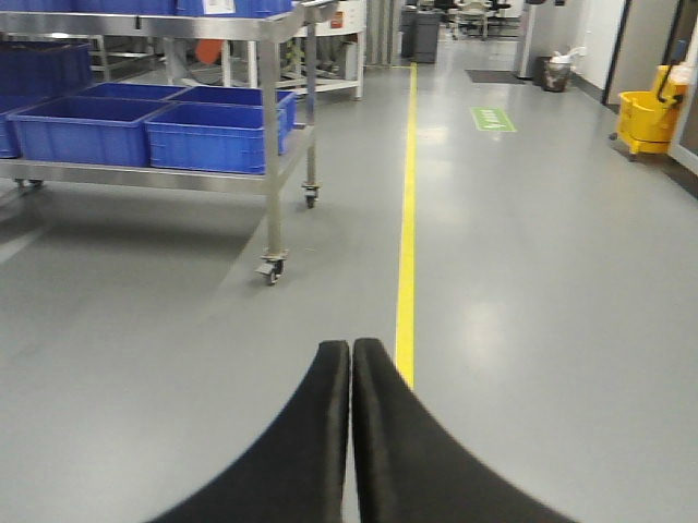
The camera is separated from the surface at <158, 159> by 6.4ft.
From the lens, the surface at <182, 473> is about 4.0ft away.
Looking through the camera, the surface at <247, 27> is about 5.3ft away.
The depth of the surface at <311, 313> is 6.0ft.
Given the surface at <275, 114> and the surface at <295, 479>, the farther one from the lens is the surface at <275, 114>.
